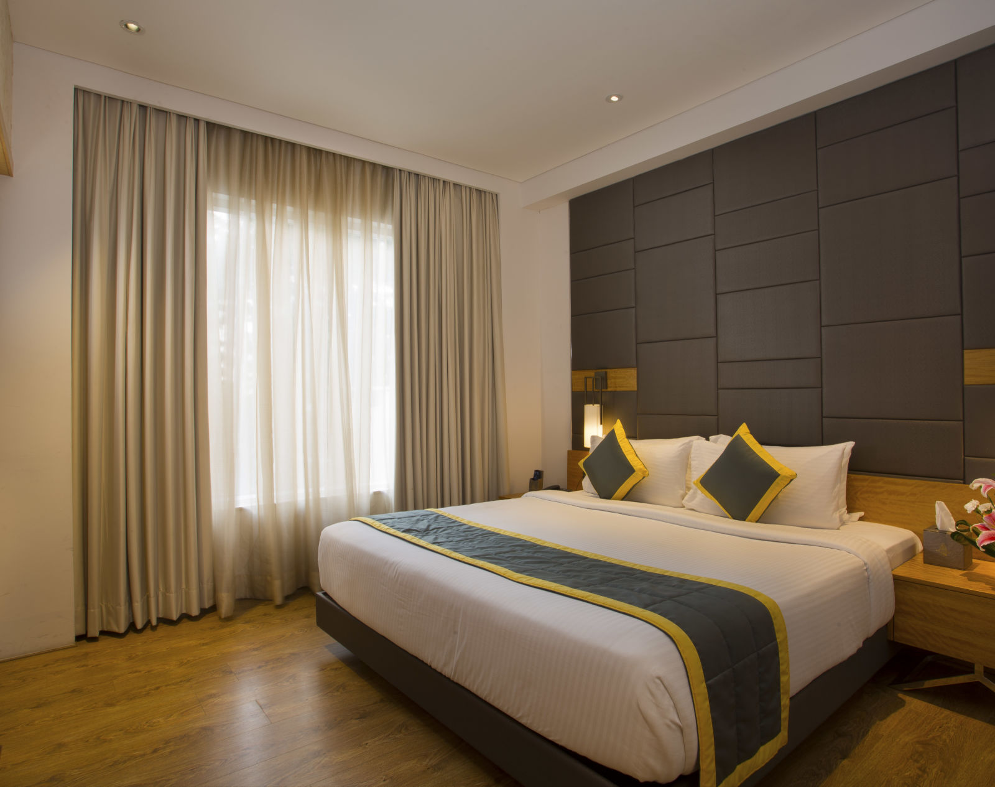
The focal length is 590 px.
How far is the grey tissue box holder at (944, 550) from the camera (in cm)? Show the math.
Opposite edges: (923, 547), (972, 547)
Actual size ≈ 21.1 cm
Size in the image = 972 - 923 = 49 px
Depth = focal length * actual size / size in the image = 590 * 21.1 / 49 = 254.1 cm
